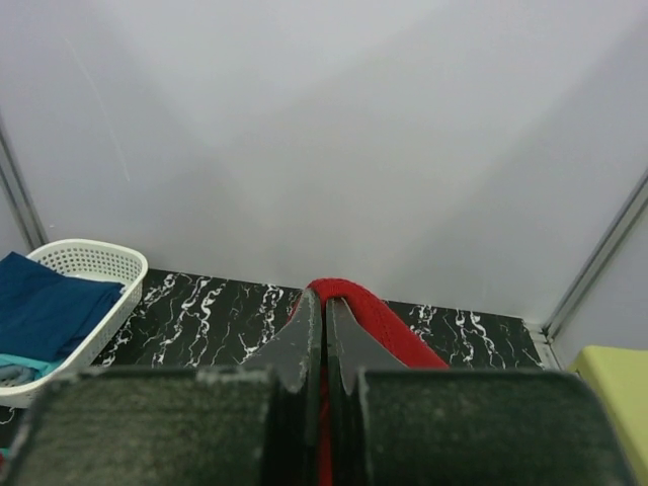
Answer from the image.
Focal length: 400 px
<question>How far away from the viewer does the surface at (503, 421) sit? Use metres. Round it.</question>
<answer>roughly 0.03 metres</answer>
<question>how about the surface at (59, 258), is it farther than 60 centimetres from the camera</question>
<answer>yep</answer>
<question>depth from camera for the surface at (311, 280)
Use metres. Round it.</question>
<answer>roughly 0.91 metres</answer>
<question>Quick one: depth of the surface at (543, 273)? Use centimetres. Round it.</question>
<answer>roughly 86 centimetres</answer>
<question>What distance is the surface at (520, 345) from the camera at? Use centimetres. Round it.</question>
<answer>roughly 87 centimetres</answer>
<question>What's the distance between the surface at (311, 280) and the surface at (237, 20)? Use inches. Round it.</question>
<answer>roughly 21 inches</answer>
